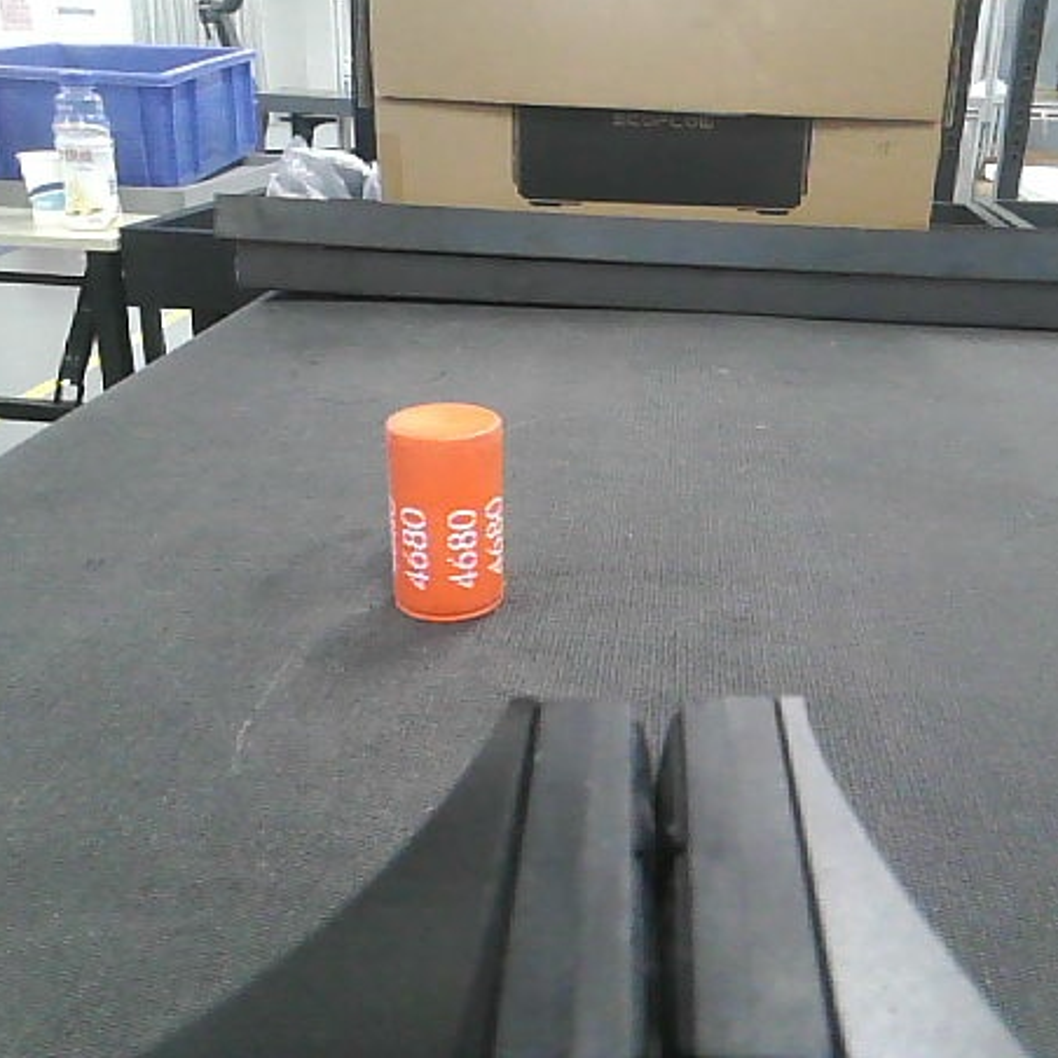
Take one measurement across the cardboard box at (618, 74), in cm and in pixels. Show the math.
Real size ≈ 46.5 cm
Endpoints: (374, 63), (947, 89)
Apparent size = √((947 − 374)² + (89 − 63)²) = 574 px
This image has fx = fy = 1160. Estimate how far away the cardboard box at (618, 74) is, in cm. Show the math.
Distance = focal length × real size ÷ apparent size = 1160 × 46.5 ÷ 574 = 94.0 cm
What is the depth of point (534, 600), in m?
0.479
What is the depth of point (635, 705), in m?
0.410
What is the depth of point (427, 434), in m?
0.436
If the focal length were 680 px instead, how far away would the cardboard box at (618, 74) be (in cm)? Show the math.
Distance = focal length × real size ÷ apparent size = 680 × 46.5 ÷ 574 = 55.1 cm
